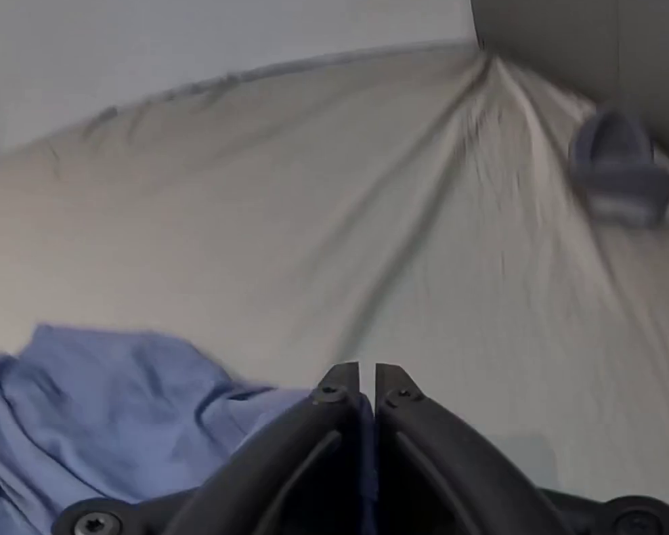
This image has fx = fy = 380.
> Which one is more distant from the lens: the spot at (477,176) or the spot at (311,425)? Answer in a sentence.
Comparing how far the spot at (477,176) and the spot at (311,425) are from the camera, the farther is the spot at (477,176).
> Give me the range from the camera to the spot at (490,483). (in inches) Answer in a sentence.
The spot at (490,483) lies at roughly 2.3 inches from the camera.
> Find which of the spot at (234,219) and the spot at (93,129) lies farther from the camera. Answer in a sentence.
Depth comparison of the spot at (234,219) and the spot at (93,129): the farther is the spot at (93,129).
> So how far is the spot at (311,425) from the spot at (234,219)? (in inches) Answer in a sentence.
distance from the spot at (311,425) to the spot at (234,219) is roughly 17.2 inches
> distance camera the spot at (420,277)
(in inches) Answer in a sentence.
The distance from the camera to the spot at (420,277) is 13.9 inches.
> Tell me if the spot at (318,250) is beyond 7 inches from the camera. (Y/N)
Y.
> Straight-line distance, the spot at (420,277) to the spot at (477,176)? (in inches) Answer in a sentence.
The 3D distance between the spot at (420,277) and the spot at (477,176) comes to 7.3 inches.
